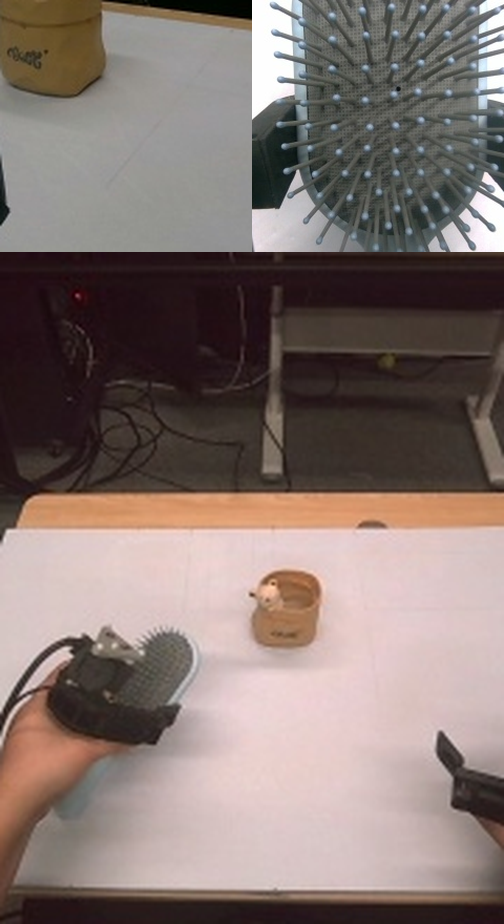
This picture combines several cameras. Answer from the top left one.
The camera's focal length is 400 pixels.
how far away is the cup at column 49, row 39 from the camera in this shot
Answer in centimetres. I'd say 29.3 centimetres.
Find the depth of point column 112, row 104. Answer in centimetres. 30.8 centimetres from the camera.
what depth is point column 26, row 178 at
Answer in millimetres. Somewhere near 238 millimetres.
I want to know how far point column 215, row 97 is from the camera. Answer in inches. Estimated at 12.2 inches.
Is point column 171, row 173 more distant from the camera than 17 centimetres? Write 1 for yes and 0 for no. 1
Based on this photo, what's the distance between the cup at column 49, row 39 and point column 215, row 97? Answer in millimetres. Roughly 132 millimetres.
